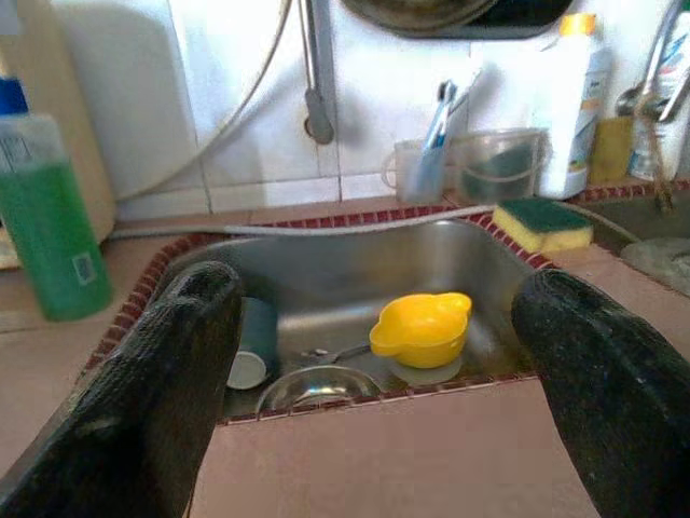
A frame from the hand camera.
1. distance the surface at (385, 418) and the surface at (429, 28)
468 mm
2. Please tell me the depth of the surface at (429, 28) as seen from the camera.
531 mm
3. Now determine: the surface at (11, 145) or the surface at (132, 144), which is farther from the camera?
The surface at (132, 144)
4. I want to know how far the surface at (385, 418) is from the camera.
262 mm
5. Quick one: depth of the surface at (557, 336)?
85 mm
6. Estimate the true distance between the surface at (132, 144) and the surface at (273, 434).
466 mm
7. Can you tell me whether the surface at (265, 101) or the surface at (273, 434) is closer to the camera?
The surface at (273, 434)
